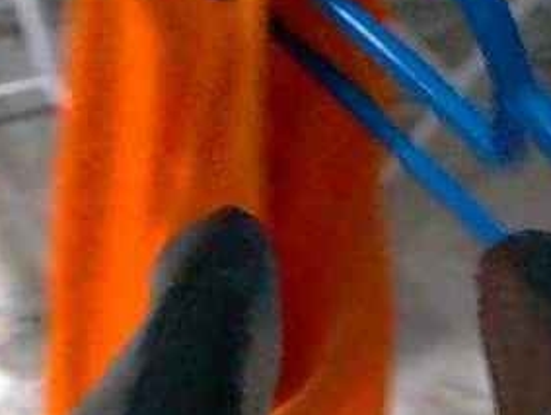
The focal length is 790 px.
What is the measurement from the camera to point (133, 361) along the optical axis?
0.232 ft

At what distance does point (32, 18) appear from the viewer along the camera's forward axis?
1.10 meters

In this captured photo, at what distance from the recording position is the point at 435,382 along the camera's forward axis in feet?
3.17

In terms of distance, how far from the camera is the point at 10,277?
1.05 metres
